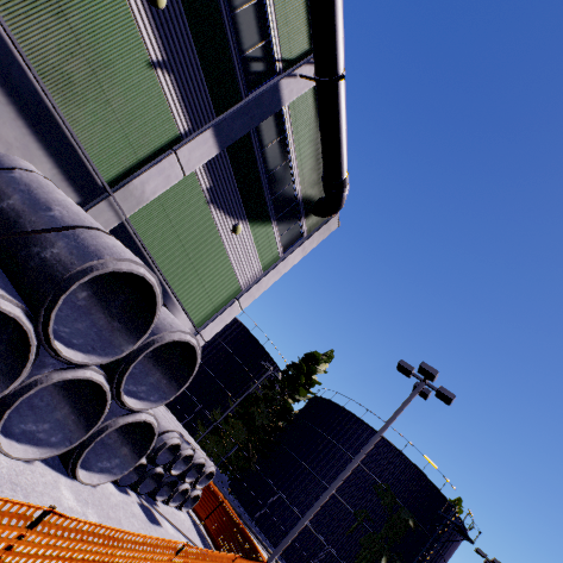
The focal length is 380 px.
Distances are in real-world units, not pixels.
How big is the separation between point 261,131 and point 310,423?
89.5 feet

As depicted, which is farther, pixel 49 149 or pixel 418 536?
pixel 418 536

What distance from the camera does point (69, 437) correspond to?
6.87 meters

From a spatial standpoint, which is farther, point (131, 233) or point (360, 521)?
point (360, 521)

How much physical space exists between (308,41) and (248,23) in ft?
9.38

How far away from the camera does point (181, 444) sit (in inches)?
414

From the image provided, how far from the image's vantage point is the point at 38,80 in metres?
9.20

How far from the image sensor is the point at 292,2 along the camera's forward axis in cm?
1363

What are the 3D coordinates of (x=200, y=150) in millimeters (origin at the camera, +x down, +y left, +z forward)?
(-4374, 2804, 13334)

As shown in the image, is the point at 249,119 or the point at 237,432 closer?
the point at 249,119

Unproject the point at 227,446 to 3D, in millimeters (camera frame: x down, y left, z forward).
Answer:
(14802, 4853, 32397)

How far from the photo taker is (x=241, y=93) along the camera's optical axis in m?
13.7

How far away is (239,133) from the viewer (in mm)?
14220

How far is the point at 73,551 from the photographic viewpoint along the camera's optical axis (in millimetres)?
3606

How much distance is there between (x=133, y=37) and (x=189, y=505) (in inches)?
577

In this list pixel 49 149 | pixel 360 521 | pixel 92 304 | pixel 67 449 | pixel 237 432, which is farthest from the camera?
pixel 237 432

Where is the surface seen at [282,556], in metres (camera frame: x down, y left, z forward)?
(20.52, -0.04, 26.48)

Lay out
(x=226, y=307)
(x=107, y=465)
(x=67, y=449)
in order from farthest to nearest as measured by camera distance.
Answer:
(x=226, y=307) > (x=107, y=465) > (x=67, y=449)

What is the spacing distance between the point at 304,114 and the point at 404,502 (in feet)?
92.7

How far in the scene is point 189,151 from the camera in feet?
42.8

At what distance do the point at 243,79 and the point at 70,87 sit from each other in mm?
5715

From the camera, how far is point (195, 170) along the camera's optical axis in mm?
13816

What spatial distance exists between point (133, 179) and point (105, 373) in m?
7.10
